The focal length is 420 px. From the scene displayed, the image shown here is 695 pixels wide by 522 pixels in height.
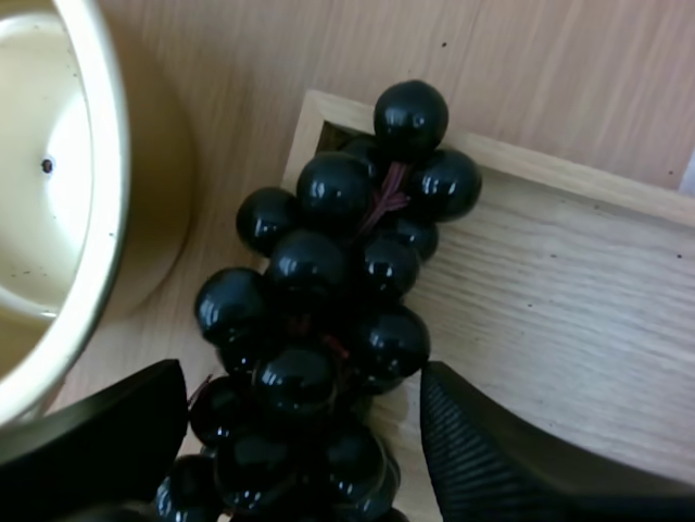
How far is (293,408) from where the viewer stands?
93mm

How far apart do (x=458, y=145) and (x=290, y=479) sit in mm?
101

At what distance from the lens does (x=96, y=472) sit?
78mm

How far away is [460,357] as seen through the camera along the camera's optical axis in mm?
149

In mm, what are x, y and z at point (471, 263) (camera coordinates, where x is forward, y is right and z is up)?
(144, 41, 0)

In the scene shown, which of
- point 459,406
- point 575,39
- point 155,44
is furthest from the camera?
point 155,44

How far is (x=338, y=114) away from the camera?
0.13 metres

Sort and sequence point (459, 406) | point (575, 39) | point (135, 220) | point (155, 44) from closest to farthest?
point (459, 406) → point (135, 220) → point (575, 39) → point (155, 44)

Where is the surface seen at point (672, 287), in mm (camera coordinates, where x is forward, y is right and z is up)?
(134, 103, -7)

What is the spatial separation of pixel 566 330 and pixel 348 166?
3.65 inches

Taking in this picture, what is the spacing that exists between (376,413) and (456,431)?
0.07 m

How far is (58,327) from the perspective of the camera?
0.10 meters

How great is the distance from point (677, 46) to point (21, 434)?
19.7 centimetres

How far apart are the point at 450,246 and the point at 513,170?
0.03m

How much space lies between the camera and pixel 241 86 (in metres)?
0.16

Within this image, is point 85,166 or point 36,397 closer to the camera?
point 36,397

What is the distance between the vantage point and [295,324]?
0.351 feet

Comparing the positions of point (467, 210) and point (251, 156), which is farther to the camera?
point (251, 156)

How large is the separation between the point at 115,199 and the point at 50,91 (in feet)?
0.37

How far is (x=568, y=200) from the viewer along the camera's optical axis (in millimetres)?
136

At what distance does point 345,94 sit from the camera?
15.2 centimetres

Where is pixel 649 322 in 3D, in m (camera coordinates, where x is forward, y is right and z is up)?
(0.137, 0.098, -0.019)

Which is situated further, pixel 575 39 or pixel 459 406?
pixel 575 39
